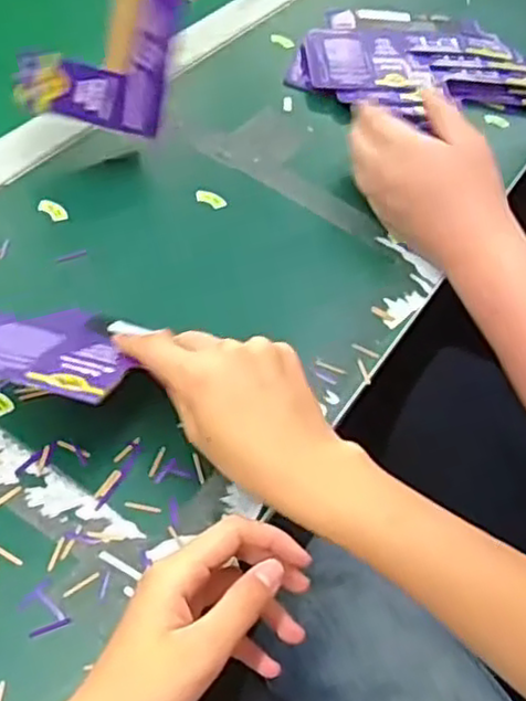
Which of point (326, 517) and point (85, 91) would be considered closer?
point (326, 517)

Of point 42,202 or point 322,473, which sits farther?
point 42,202

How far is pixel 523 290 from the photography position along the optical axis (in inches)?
19.59

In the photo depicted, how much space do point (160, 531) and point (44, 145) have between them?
0.324 meters

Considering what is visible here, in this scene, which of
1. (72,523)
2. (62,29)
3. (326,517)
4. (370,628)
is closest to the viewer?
(326,517)

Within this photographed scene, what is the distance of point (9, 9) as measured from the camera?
1010mm

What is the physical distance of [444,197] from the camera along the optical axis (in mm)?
531

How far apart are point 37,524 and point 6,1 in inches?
33.05

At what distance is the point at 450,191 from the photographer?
528 mm

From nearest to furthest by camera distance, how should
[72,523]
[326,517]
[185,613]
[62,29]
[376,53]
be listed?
[185,613] → [326,517] → [72,523] → [376,53] → [62,29]

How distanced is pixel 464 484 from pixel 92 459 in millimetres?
326

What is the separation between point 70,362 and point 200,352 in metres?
0.069

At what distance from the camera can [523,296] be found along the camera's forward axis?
19.54 inches

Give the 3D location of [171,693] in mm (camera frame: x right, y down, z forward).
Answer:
(-38, 143, 313)

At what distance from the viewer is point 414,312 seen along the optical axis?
53.9cm

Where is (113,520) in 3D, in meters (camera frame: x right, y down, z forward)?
(-0.082, 0.093, 0.415)

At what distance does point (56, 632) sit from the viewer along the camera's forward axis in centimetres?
37.6

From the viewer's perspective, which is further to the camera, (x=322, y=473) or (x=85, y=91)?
(x=85, y=91)

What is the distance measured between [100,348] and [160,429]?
6.1 centimetres

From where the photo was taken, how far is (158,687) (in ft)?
1.029

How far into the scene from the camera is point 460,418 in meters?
0.614

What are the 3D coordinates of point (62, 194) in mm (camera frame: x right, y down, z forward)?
(-147, -114, 563)

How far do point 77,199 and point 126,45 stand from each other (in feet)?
0.375
